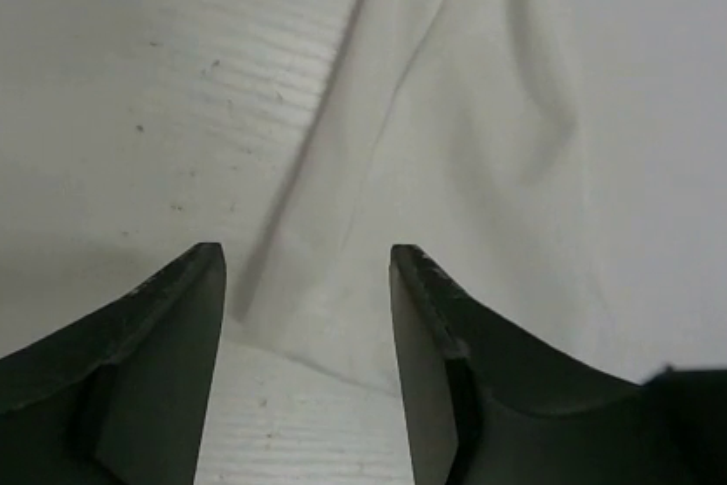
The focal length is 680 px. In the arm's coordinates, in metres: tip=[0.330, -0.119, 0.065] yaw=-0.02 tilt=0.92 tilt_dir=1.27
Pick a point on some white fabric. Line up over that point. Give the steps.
White fabric: at (614, 82)
Spot straight below the gripper: (248, 239)
Error right in the image ≈ 0.130 m
Error up in the image ≈ 0.051 m
Image right, in the arm's axes = (cos(yaw), sin(yaw)) = (cos(-0.02), sin(-0.02)) = (1.000, -0.020)
Image up, in the arm's axes = (-sin(yaw), cos(yaw)) = (0.020, 1.000)
Move = error right × image right + error up × image up = 0.130 × (1.000, -0.020) + 0.051 × (0.020, 1.000) = (0.131, 0.048) m
Target = tip + move = (0.330, -0.119) + (0.131, 0.048) = (0.461, -0.071) m
Distance to move = √(0.131² + 0.048²) = 0.140 m
Lined up already (within 0.02 m)? 0.140 ≥ 0.02, so no
